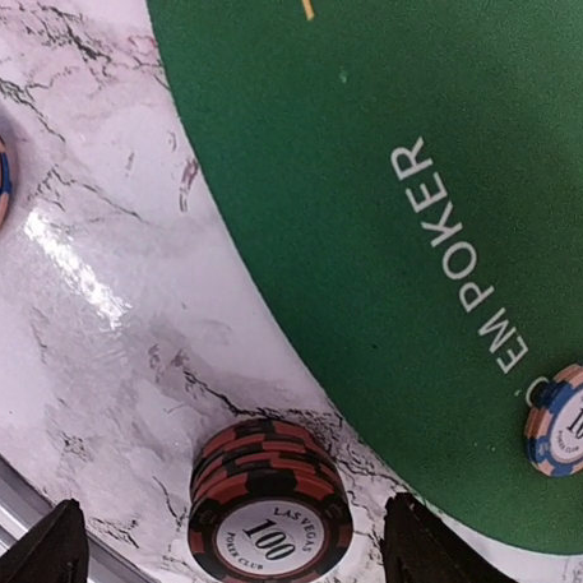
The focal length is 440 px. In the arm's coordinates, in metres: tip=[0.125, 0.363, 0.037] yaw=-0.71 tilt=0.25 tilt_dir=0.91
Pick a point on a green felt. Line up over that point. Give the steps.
Green felt: at (524, 95)
Going straight down, the gripper lands at: (237, 526)
Error right in the image ≈ 0.080 m
Error up in the image ≈ 0.107 m
Image right, in the arm's axes = (cos(yaw), sin(yaw)) = (cos(-0.71), sin(-0.71)) = (0.758, -0.652)
Image up, in the arm's axes = (-sin(yaw), cos(yaw)) = (0.652, 0.758)
Move = error right × image right + error up × image up = 0.080 × (0.758, -0.652) + 0.107 × (0.652, 0.758) = (0.130, 0.029) m
Target = tip + move = (0.125, 0.363) + (0.130, 0.029) = (0.255, 0.392) m
Length of the move = √(0.130² + 0.029²) = 0.133 m
Lined up before the move (within 0.02 m)? 0.133 ≥ 0.02, so no
